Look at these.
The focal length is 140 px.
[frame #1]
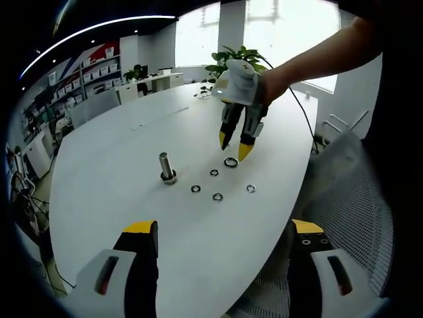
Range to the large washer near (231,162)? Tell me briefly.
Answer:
About 34.5 cm from the camera.
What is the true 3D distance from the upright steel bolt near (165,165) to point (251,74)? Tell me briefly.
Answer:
About 22.0 cm, straight-line.
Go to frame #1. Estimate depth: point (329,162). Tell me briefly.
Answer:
The camera is 27.0 cm from point (329,162).
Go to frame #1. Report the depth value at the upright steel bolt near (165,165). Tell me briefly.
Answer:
25.7 cm from the camera.
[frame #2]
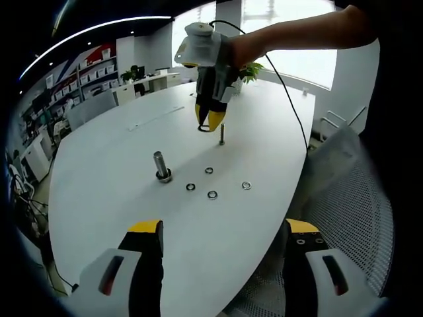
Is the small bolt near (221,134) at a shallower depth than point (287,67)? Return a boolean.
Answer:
True
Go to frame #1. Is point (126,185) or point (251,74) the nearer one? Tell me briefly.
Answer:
Point (251,74) is closest.
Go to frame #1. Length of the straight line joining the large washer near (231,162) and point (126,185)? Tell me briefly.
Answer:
26.1 cm or so.
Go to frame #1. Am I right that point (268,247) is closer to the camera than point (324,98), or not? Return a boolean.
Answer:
True
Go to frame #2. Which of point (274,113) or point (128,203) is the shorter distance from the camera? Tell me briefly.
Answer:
Point (128,203) is closer.
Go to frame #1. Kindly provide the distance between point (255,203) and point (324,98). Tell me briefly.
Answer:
Close to 246.3 cm.
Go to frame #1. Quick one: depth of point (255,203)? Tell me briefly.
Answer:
Depth: 25.4 cm.
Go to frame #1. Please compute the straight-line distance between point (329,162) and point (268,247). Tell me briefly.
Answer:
I get 25.5 cm.
